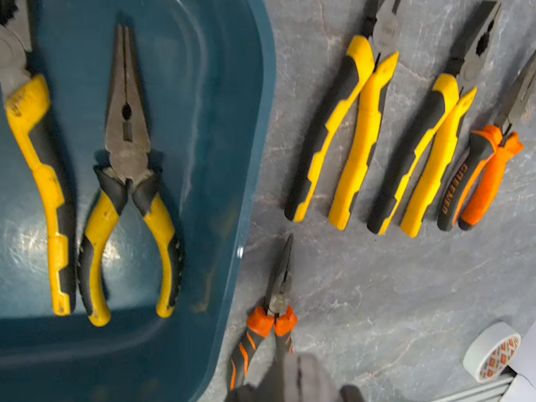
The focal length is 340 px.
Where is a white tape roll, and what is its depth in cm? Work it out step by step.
Pixel: (491, 351)
Edge pixels: (471, 374), (512, 329)
Size in the image = √((512 - 471)² + (374 - 329)²) = 61 px
Actual size ≈ 8.6 cm
Depth = focal length · actual size / size in the image = 340 · 8.6 / 61 = 47.9 cm
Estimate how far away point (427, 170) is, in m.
0.29
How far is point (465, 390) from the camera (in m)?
0.58
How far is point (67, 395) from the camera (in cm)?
20.9
